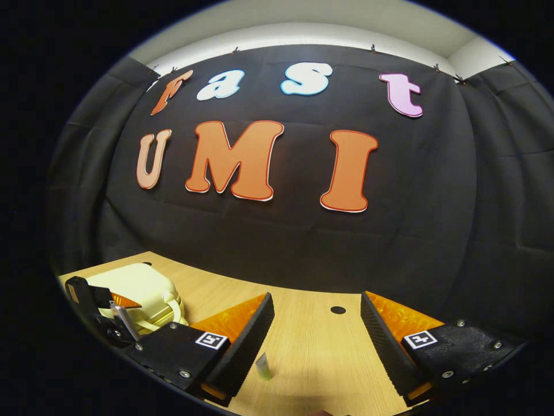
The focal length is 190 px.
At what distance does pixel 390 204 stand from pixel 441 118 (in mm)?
453

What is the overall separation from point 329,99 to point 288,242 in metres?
0.563

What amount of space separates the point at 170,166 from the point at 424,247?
103.8 cm

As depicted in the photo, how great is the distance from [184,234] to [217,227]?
18.2 centimetres

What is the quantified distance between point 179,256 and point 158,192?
12.97 inches

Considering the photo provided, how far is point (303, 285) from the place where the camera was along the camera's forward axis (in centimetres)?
63.7

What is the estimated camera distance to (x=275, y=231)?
24.47 inches

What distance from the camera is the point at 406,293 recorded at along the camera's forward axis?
53.9cm

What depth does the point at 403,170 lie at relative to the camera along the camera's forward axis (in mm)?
499

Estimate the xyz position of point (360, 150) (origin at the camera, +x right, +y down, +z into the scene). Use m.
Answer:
(0.248, -0.208, 0.524)

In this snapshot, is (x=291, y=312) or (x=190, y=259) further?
(x=190, y=259)

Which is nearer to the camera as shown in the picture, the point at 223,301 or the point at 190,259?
the point at 223,301

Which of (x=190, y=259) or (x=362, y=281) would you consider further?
(x=190, y=259)

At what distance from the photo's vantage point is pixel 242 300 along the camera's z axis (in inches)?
22.25

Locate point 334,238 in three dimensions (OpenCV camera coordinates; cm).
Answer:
(18.3, 11.0, 58.2)

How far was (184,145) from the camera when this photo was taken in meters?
0.663

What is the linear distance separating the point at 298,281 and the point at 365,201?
0.393 metres

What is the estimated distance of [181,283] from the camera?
2.002 ft

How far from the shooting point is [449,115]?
41.2 centimetres

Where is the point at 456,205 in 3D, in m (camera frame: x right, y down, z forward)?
(0.622, -0.033, 0.451)

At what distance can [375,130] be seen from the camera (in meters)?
0.505
